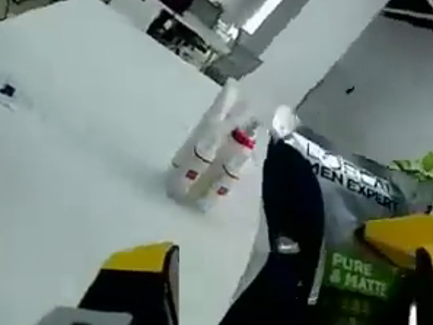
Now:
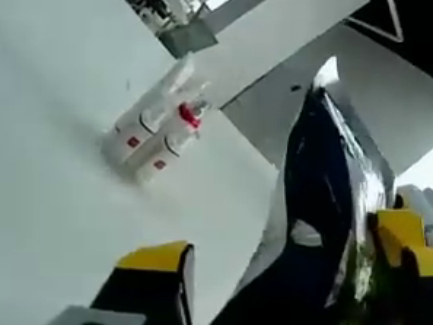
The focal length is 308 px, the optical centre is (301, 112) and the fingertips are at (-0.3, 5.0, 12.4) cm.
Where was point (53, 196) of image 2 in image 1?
[117, 238]
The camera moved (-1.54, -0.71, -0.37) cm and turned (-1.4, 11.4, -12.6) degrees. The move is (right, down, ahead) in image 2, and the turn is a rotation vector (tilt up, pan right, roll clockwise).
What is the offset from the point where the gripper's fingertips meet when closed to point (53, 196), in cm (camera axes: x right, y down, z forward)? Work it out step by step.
Match in image 1: (117, 238)
Lens distortion: too large to triangulate
Depth: about 22.4 cm
Right of the camera: about -24.7 cm
Down from the camera: about 8.4 cm
Offset = (right, down, depth) - fingertips = (-24.7, 8.4, 22.4) - (-0.3, 5.0, 12.4) = (-24.4, 3.4, 10.0) cm
Between the fingers? no
